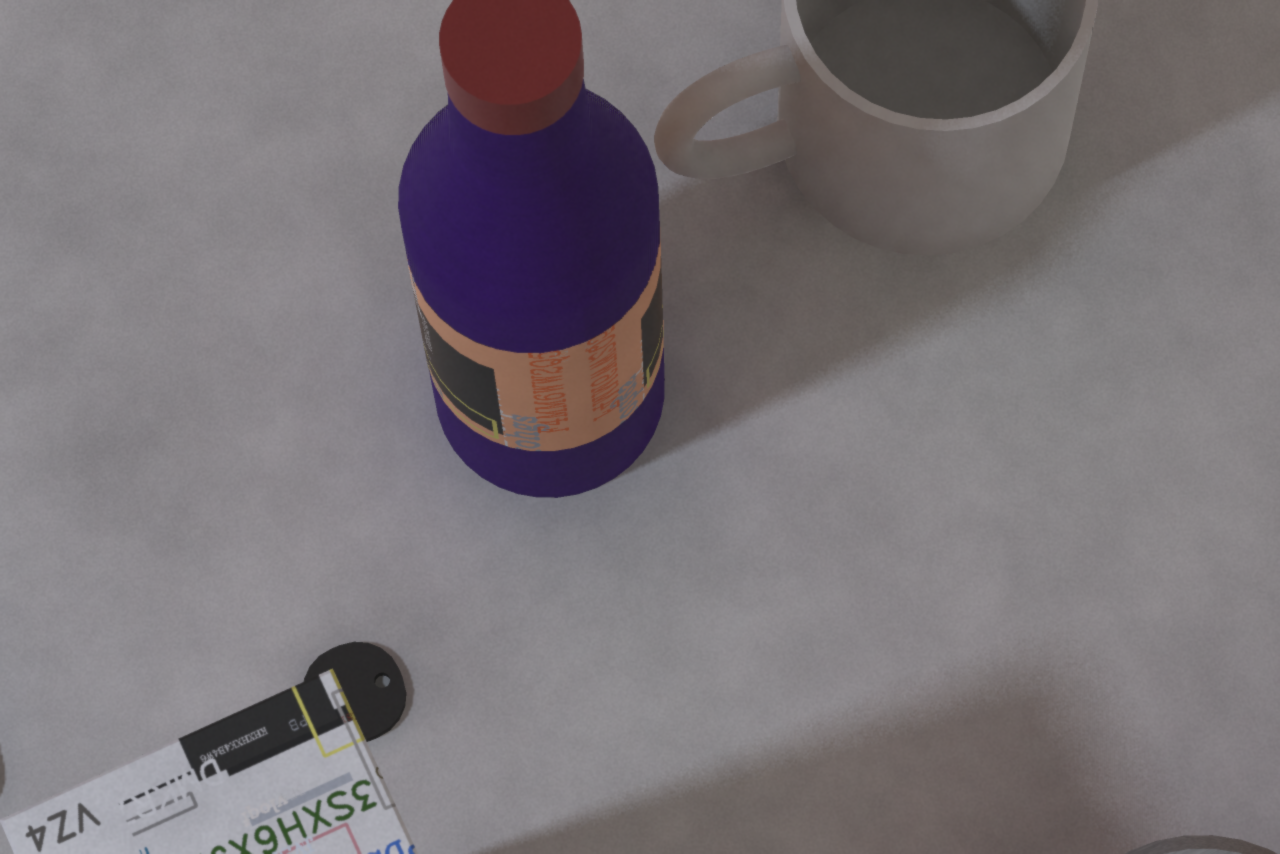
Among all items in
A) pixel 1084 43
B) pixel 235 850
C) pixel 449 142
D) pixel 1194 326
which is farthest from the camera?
pixel 1194 326

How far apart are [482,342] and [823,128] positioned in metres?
0.126

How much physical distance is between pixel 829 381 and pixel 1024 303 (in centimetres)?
5.5

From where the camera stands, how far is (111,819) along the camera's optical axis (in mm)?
879

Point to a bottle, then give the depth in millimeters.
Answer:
[534,256], 967 millimeters

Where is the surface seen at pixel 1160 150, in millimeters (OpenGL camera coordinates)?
(137, 73, -1143)

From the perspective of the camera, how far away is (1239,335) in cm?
112.7

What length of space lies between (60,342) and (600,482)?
0.147 m

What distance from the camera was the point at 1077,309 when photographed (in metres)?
1.130

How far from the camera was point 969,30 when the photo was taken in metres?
1.150

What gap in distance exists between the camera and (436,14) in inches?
45.60

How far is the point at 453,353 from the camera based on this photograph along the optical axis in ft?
3.374

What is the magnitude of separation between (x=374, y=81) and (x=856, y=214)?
13.6cm

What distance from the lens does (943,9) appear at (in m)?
1.152

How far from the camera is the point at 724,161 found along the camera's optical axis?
1.113 m

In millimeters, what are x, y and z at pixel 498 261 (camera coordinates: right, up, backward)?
(-32, 37, -969)

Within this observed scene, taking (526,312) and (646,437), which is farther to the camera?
(646,437)

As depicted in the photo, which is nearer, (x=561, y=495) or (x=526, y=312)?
(x=526, y=312)
